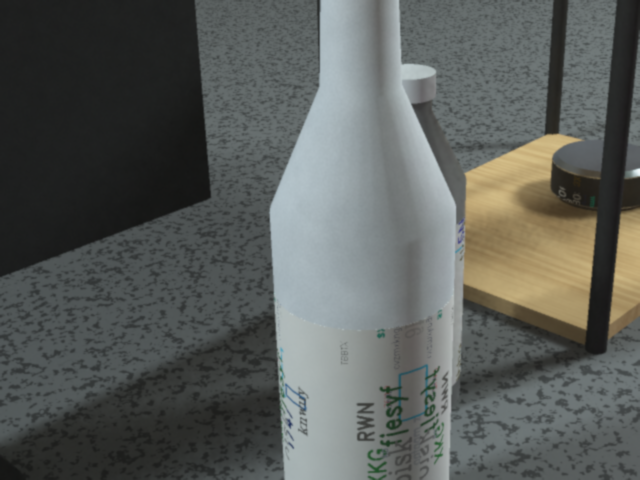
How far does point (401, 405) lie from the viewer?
414mm

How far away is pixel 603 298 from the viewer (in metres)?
0.638

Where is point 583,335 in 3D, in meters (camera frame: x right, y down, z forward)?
(0.172, 0.062, 0.665)

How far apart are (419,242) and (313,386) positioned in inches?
3.04

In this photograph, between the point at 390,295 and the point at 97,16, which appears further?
the point at 97,16

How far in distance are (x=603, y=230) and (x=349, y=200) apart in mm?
288

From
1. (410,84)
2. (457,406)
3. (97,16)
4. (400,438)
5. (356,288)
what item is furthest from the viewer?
(457,406)

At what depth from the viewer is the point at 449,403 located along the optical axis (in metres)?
0.443

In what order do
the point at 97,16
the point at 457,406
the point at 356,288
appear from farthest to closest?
1. the point at 457,406
2. the point at 97,16
3. the point at 356,288

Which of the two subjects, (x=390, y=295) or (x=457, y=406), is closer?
(x=390, y=295)

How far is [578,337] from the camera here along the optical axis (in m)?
0.668

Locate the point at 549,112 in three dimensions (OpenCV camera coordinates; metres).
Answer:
(0.225, -0.125, 0.995)

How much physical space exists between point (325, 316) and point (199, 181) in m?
0.279

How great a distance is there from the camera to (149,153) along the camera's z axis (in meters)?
0.622

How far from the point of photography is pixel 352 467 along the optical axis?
42.5 cm

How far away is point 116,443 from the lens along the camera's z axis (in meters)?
0.585

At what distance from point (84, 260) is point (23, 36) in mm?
294

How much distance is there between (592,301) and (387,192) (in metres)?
0.305

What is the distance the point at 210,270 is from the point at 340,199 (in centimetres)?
41.2

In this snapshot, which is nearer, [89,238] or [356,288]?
[356,288]

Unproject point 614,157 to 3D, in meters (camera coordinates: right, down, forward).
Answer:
(0.173, -0.049, 0.598)

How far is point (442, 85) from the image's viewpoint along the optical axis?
120.5cm

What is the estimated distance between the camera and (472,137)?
103.7cm
